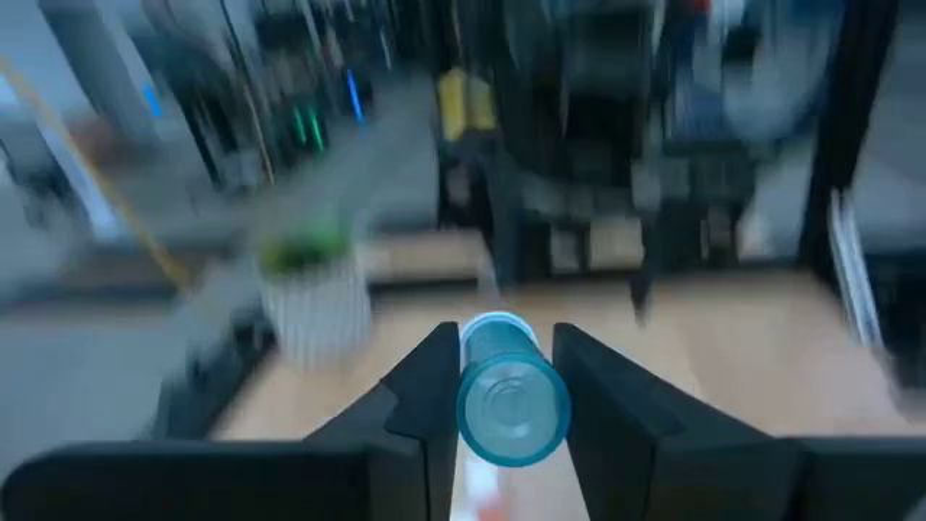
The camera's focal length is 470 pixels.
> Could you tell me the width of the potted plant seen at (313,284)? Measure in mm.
approximately 129 mm
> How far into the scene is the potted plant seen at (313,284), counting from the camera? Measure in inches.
approximately 22 in
